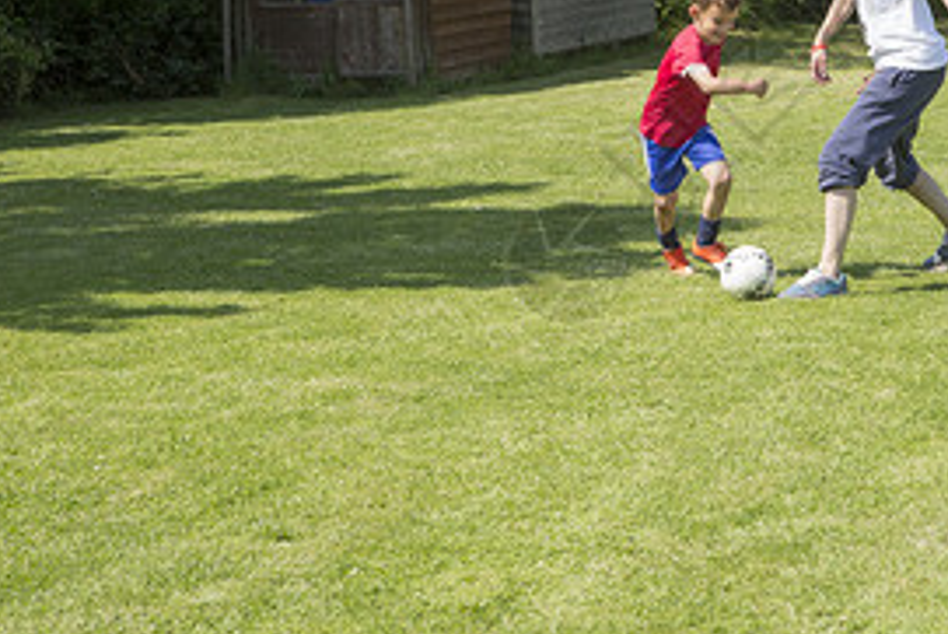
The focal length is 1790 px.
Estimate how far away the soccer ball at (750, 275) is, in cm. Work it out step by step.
Endpoints: (718, 271), (776, 271)
True size ≈ 27.0 cm
Size in the image = 776 - 718 = 58 px
Distance = focal length · true size / size in the image = 1790 · 27.0 / 58 = 833.3 cm
